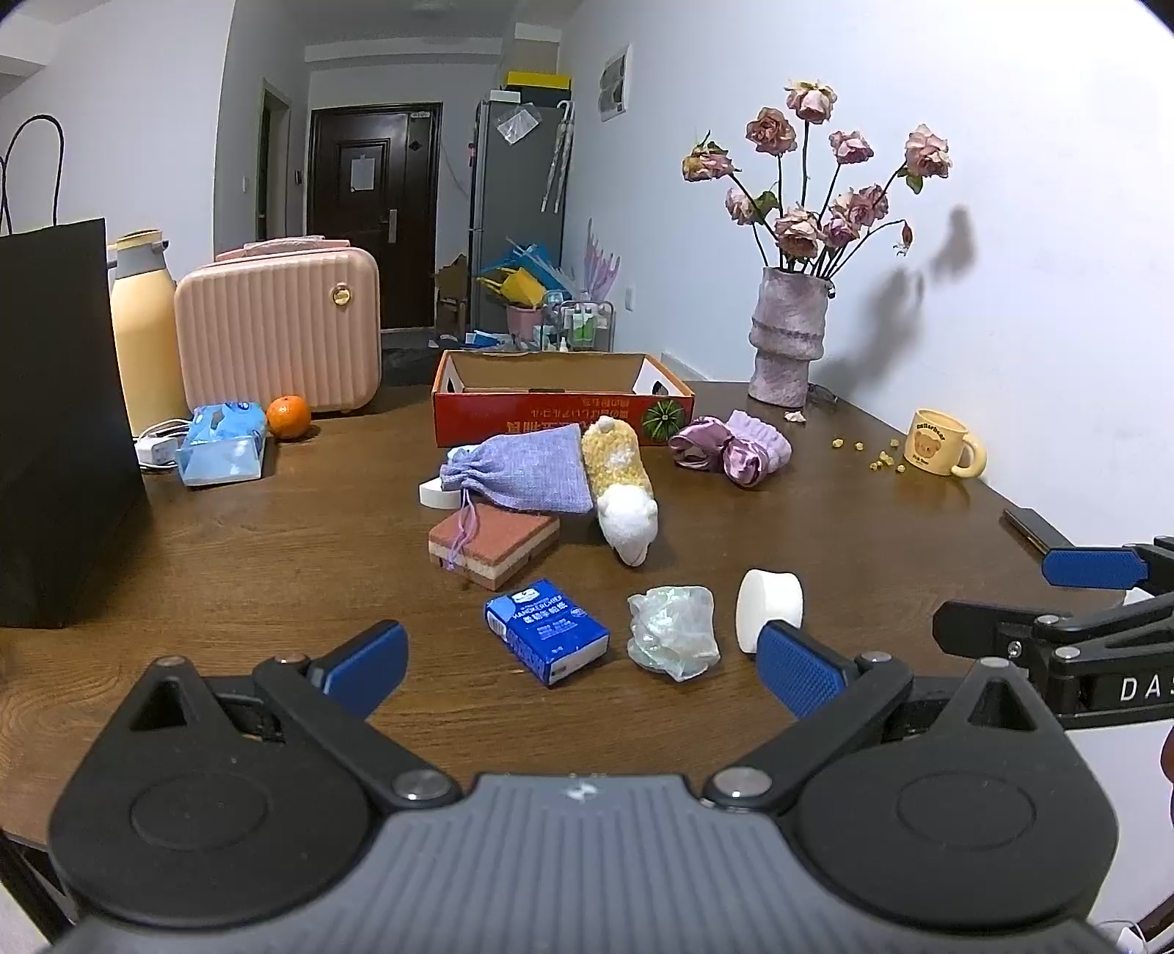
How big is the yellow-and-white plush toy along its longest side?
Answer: 133mm
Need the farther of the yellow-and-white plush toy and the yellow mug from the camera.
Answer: the yellow mug
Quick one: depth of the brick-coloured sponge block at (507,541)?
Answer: 435mm
